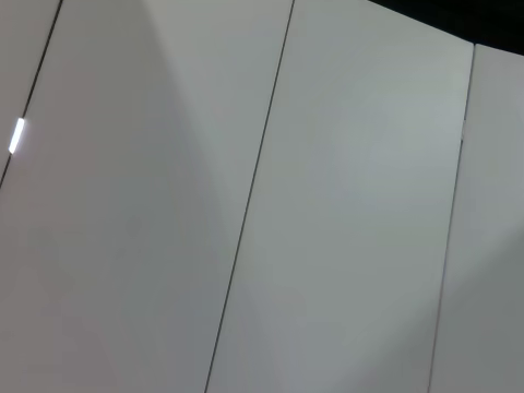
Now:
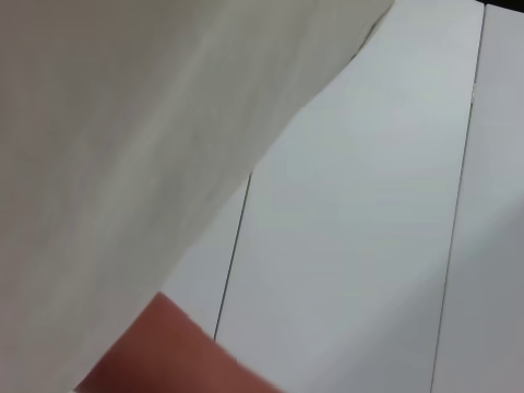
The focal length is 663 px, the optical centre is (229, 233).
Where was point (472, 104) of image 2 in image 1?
[462, 140]
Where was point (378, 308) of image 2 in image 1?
[372, 340]
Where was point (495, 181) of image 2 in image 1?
[485, 216]
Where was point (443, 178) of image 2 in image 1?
[435, 212]
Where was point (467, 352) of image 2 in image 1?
[460, 384]
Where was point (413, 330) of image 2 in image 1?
[406, 362]
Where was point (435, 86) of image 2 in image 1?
[425, 123]
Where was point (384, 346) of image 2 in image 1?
[378, 378]
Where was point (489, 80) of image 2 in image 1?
[478, 117]
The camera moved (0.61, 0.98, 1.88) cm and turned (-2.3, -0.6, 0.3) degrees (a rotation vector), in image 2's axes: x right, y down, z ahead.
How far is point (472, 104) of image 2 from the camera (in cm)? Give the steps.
Match in image 1: (462, 140)
Lens distortion: small
With the camera's turn undone = (462, 140) rotated by (2.3, 0.6, -0.3) degrees = (471, 111)
Disparity in y = 111 - 104 = 7 px, too small to triangulate
Estimated depth ≈ 117.1 cm
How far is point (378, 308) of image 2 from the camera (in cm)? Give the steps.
Match in image 1: (372, 340)
Lens distortion: small
With the camera's turn undone = (372, 340) rotated by (2.3, 0.6, -0.3) degrees = (379, 312)
Disparity in y = 312 - 308 = 4 px, too small to triangulate
Estimated depth ≈ 105.4 cm
